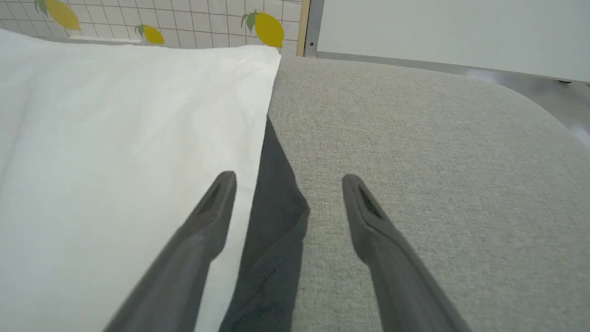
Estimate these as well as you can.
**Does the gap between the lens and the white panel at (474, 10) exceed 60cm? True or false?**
True

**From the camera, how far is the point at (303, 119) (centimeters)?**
Depth: 20.1cm.

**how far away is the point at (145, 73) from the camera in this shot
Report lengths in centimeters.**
Roughly 21.6cm from the viewpoint.

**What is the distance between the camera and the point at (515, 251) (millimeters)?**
Approximately 149mm.

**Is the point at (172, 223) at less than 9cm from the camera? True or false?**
False

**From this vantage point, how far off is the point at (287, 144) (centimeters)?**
It's 17.8cm away.

